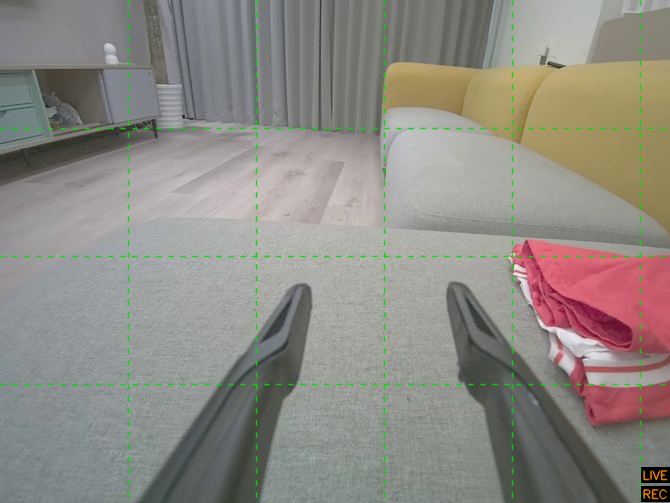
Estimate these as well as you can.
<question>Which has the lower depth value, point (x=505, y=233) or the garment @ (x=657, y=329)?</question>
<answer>the garment @ (x=657, y=329)</answer>
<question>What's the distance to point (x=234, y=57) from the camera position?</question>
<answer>about 3.464 m</answer>
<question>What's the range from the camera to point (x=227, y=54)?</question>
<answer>about 3.463 m</answer>
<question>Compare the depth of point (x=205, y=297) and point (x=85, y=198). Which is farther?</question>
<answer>point (x=85, y=198)</answer>
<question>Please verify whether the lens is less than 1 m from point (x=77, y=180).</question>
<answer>no</answer>
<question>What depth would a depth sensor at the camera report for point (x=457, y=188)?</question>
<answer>about 0.671 m</answer>
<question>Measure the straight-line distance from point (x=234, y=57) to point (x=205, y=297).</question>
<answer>about 3.802 m</answer>
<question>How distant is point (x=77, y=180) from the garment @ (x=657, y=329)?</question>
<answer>about 2.199 m</answer>
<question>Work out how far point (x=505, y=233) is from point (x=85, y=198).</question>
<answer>about 1.701 m</answer>
